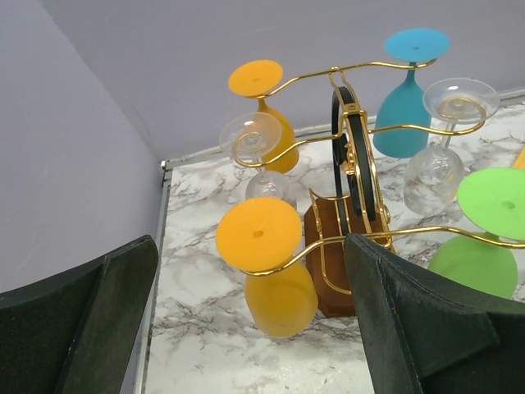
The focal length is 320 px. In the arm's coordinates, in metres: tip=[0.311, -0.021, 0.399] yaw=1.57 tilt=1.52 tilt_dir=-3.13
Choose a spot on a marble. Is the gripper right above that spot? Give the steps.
Marble: pixel (208, 348)
Going straight down, the gripper lands at: (312, 374)
Offset right in the image: about -0.158 m
Offset up in the image: about 0.042 m
Image right, in the arm's axes = (cos(yaw), sin(yaw)) = (cos(1.57), sin(1.57)) = (0.001, 1.000)
Image up, in the arm's axes = (-sin(yaw), cos(yaw)) = (-1.000, 0.001)
Move = offset right * image right + offset up * image up = -0.158 * (0.001, 1.000) + 0.042 * (-1.000, 0.001) = (-0.042, -0.158) m
New position = tip + move = (0.311, -0.021) + (-0.042, -0.158) = (0.269, -0.179) m
Length of the move = sqrt((-0.042)^2 + (-0.158)^2) = 0.163 m
Lined up (within 0.02 m)? 0.163 >= 0.02, so no
